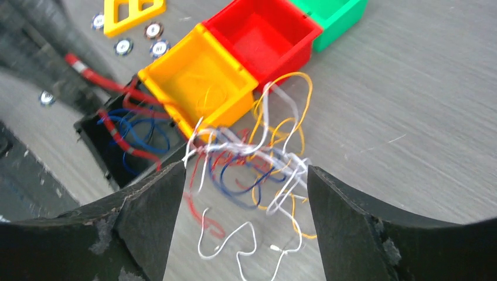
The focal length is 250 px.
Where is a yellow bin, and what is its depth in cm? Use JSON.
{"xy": [196, 78], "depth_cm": 44.8}
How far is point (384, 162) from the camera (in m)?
0.371
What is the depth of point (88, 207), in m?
0.083
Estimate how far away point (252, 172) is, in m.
0.394
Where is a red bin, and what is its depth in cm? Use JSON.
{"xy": [263, 29], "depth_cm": 45.8}
